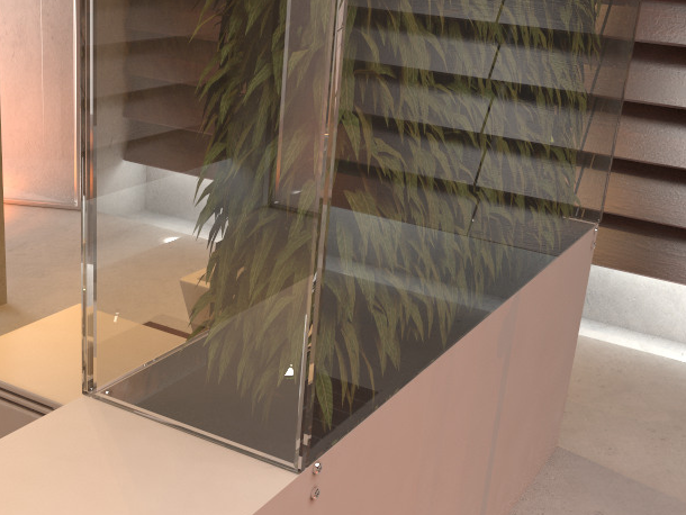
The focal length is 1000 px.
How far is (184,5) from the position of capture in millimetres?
1129

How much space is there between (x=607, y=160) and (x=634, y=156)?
1043 mm

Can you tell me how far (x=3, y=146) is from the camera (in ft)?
13.7

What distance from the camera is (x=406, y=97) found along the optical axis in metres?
1.25

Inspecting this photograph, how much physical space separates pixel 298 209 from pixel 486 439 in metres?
1.00

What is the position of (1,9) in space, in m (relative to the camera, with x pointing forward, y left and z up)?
(4.00, 1.38, 1.01)

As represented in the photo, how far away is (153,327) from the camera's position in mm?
1273

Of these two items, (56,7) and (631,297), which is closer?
(631,297)

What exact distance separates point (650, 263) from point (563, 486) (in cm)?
122

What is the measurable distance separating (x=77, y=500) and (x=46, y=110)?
3.26m

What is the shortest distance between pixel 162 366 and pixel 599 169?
1.35 m

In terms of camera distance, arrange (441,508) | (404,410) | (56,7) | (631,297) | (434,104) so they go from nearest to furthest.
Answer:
(434,104) → (404,410) → (441,508) → (631,297) → (56,7)

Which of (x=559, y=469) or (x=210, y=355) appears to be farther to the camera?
(x=559, y=469)

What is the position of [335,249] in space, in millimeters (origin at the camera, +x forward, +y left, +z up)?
(1167, 9, 10)

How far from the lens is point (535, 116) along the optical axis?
176 centimetres

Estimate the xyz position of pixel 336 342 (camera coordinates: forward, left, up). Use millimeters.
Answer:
(1229, 8, -105)

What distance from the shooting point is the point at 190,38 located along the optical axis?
1.14m

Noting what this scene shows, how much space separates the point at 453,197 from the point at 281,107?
45 cm

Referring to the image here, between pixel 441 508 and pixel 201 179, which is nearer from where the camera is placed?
pixel 201 179

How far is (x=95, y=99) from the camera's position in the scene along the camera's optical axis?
1224mm

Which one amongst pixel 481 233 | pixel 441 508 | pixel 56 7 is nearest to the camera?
pixel 481 233

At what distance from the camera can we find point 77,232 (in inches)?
156

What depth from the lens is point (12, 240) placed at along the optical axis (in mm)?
3810
